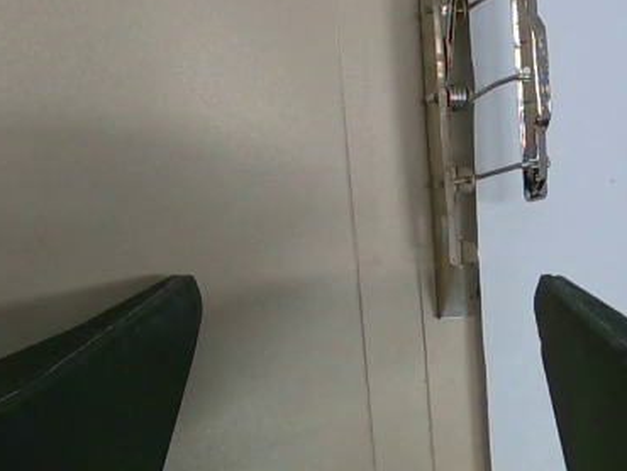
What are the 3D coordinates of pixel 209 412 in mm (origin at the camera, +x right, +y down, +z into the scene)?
(-24, 42, 163)

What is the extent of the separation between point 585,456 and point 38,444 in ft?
0.283

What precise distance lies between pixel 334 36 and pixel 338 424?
10.3 centimetres

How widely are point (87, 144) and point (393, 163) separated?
8.0cm

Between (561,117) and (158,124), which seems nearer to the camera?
(158,124)

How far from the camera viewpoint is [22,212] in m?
0.139

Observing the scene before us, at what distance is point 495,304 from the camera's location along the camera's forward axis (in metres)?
0.208

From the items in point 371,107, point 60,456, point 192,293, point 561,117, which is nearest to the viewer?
point 60,456

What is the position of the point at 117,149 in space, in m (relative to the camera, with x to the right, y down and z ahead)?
(-0.041, -0.019, 0.147)

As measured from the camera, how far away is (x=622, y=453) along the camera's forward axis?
0.094m

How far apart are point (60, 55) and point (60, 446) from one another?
0.264 ft

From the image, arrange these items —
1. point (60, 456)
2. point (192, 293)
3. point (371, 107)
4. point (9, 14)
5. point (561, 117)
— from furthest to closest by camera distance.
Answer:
point (561, 117) → point (371, 107) → point (192, 293) → point (9, 14) → point (60, 456)

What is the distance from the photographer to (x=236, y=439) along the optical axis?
0.167m

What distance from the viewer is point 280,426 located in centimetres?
17.3

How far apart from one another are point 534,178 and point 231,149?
0.082 m

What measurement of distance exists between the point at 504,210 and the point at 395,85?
5.7 centimetres

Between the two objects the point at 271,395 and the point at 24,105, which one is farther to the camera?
the point at 271,395

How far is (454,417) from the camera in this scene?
203mm

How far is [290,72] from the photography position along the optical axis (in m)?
0.166

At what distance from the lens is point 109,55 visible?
0.473 feet

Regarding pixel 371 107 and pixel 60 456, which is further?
pixel 371 107

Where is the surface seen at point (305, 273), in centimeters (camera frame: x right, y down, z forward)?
(-0.1, 1.0, 17.3)

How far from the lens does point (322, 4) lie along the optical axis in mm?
168
